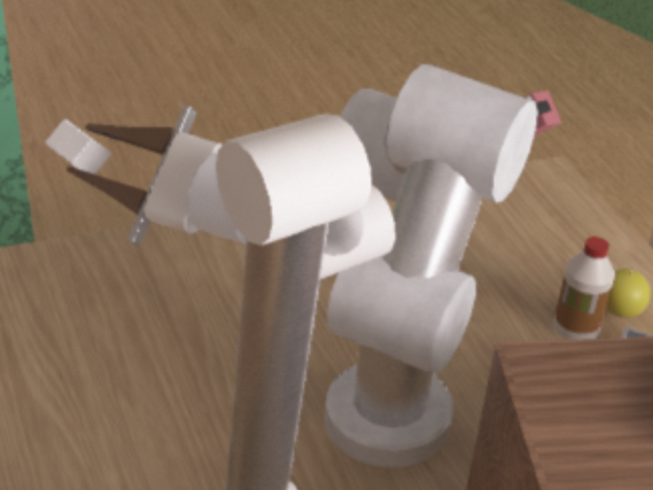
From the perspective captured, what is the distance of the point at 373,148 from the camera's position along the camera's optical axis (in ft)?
3.885

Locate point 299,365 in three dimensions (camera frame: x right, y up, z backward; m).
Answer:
(-0.019, -0.086, -0.797)

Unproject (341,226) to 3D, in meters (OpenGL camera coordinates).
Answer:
(0.011, 0.013, -0.792)

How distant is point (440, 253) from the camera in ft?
3.614

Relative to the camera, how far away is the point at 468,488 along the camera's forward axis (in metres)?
1.144

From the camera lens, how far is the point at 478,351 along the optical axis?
135.6 centimetres

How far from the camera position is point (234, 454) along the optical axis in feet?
2.849

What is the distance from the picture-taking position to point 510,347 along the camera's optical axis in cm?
102.7

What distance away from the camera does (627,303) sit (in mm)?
1385

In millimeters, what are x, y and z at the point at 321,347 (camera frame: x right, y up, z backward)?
(-5, -125, -1349)

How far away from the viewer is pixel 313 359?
1.331 m

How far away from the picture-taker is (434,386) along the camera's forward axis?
1.254 metres
